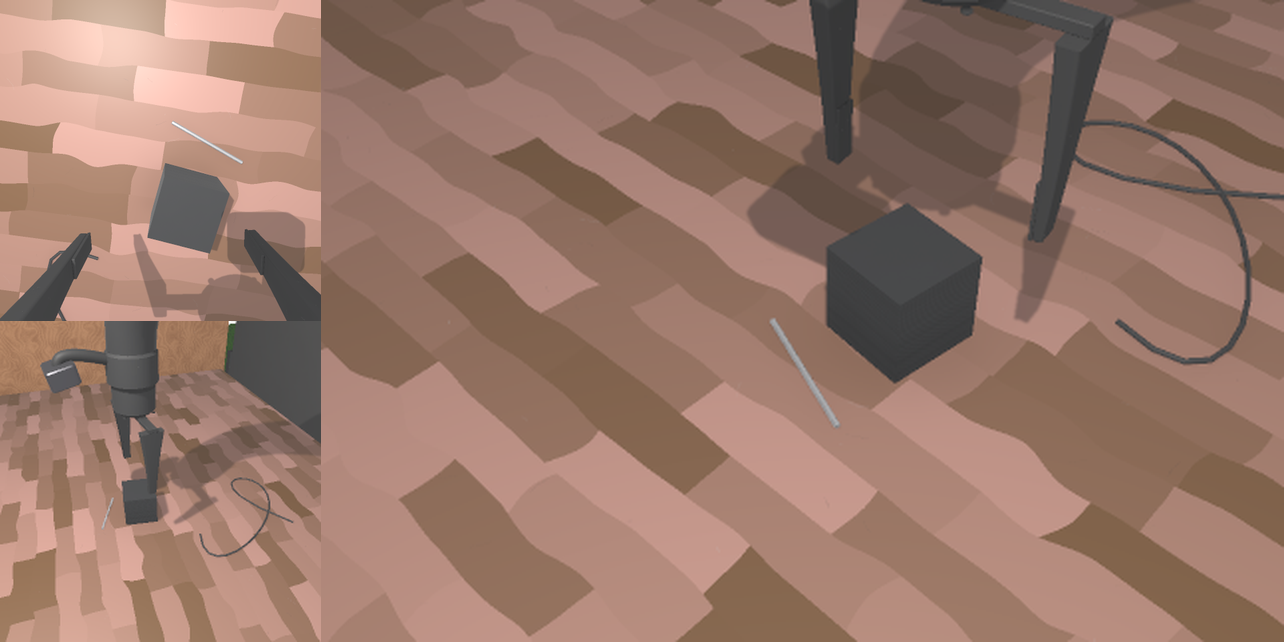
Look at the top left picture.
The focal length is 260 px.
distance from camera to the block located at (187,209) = 21.3 cm
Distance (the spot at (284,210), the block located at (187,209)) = 12.1 cm
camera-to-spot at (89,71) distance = 24.8 cm
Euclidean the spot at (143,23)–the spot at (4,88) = 14.7 cm
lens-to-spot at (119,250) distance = 28.2 cm
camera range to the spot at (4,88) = 25.3 cm
